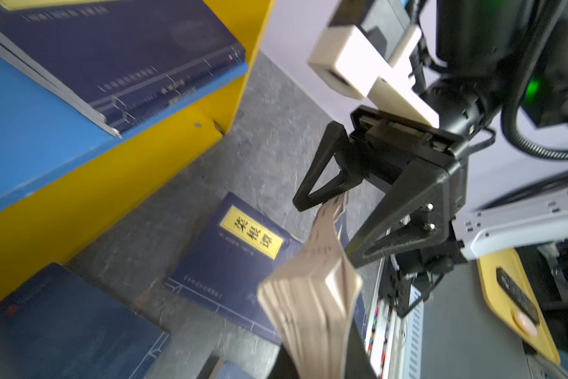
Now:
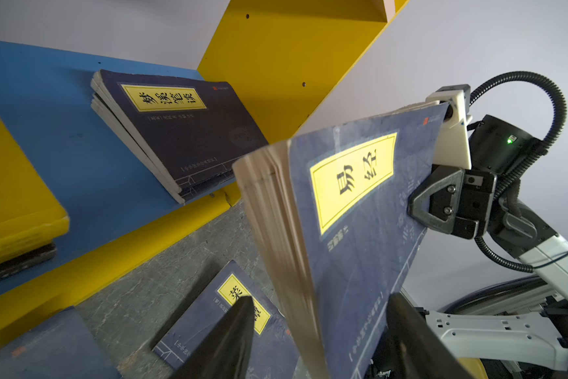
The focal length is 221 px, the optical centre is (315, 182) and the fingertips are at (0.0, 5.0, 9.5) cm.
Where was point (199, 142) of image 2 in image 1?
[124, 47]
